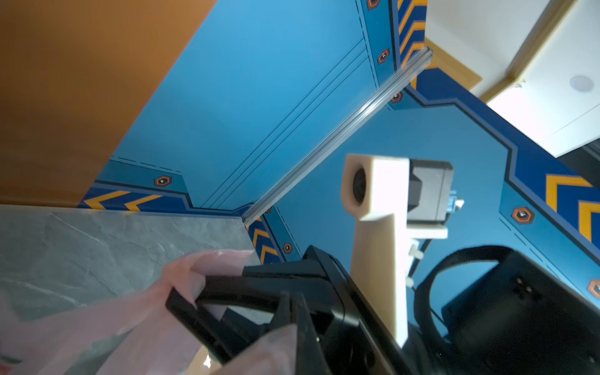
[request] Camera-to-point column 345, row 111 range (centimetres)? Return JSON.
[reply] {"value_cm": 79.2}
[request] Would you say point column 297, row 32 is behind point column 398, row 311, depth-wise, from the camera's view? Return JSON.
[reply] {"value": true}
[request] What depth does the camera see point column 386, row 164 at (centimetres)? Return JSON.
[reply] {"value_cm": 10.1}
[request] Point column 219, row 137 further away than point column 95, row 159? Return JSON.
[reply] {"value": true}
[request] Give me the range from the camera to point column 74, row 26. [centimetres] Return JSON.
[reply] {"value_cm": 28.9}
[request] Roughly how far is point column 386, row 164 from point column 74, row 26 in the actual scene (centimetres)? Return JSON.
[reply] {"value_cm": 43.9}
